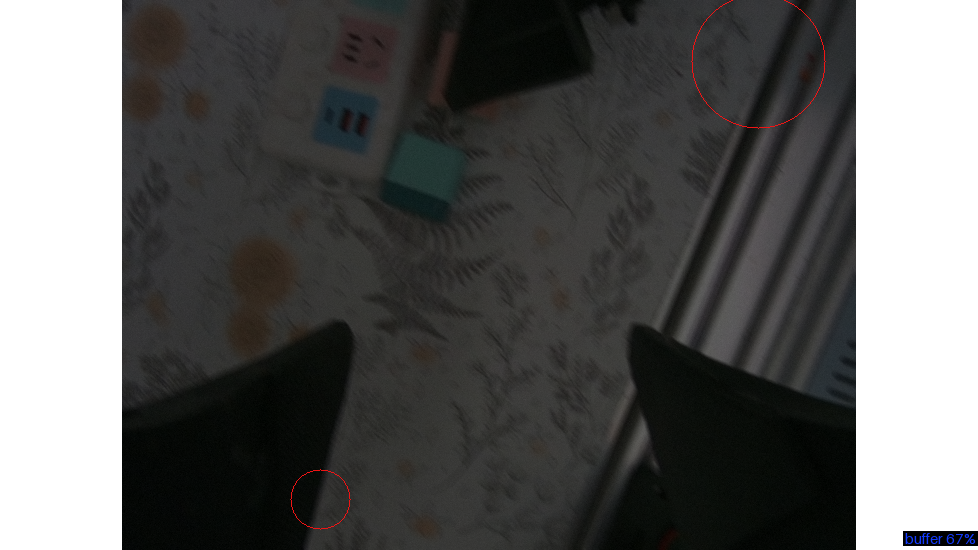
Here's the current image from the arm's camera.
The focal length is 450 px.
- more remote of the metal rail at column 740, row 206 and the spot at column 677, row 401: the metal rail at column 740, row 206
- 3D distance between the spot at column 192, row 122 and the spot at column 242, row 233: 8.3 cm
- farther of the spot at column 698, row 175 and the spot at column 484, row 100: the spot at column 698, row 175
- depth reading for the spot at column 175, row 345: 30.5 cm
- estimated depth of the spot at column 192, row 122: 30.0 cm
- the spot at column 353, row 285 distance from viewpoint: 29.8 cm
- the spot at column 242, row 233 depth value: 30.0 cm
